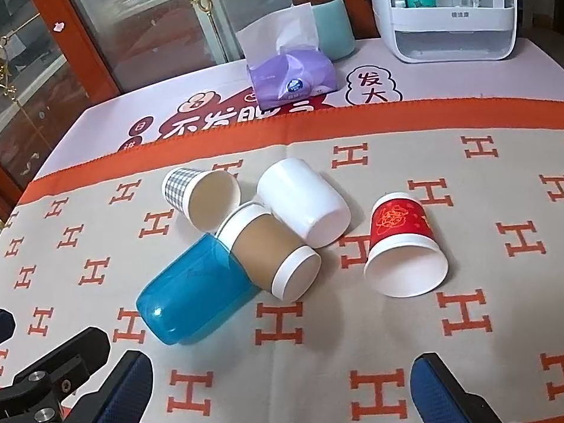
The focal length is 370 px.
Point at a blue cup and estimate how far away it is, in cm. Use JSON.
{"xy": [203, 285], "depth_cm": 33.6}
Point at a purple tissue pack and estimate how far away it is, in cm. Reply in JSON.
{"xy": [299, 73], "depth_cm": 53.4}
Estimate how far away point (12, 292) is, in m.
0.493
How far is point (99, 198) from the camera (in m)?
0.561
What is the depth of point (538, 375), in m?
0.251
